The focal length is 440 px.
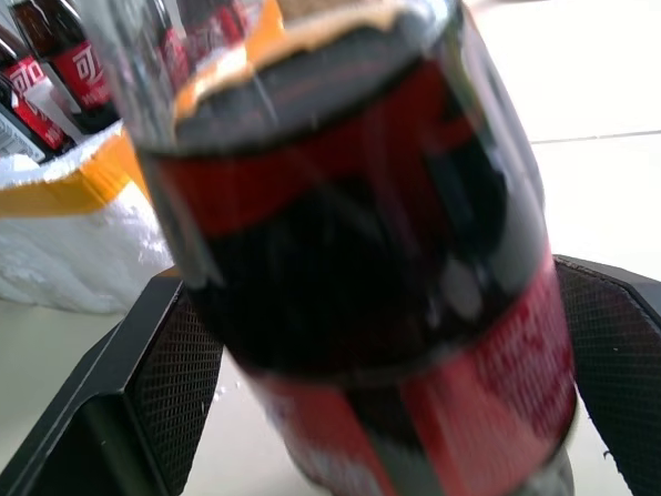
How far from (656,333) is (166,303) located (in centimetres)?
7.2

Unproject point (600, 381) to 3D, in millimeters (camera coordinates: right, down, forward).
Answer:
(45, 22, 73)

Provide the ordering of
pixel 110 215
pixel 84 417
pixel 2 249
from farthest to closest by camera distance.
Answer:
pixel 2 249
pixel 110 215
pixel 84 417

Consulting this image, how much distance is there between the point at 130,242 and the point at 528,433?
6.16 inches

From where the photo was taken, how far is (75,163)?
0.150m

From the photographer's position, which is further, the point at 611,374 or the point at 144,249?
the point at 144,249

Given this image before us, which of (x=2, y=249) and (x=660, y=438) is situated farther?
(x=2, y=249)

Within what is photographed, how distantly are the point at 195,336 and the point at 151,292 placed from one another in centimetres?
1.0

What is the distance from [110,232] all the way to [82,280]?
56 mm

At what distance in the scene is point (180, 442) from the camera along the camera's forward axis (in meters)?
0.068

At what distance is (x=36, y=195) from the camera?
0.507 ft

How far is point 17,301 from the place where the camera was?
0.908 feet

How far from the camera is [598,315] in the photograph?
0.074 meters

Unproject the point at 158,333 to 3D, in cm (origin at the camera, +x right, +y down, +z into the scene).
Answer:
(-2.5, 1.3, 6.4)

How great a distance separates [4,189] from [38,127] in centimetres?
8.4

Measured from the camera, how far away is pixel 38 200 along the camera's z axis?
157 millimetres

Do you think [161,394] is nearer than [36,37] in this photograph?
Yes

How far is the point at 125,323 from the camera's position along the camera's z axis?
0.066 m

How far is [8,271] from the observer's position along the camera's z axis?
23.3cm

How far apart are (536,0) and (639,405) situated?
1.141 ft

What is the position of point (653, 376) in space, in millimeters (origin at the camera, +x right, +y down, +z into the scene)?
(46, 18, 63)

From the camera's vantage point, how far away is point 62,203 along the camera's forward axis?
15.3cm

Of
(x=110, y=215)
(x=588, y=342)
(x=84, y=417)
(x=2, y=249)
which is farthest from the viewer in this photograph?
(x=2, y=249)
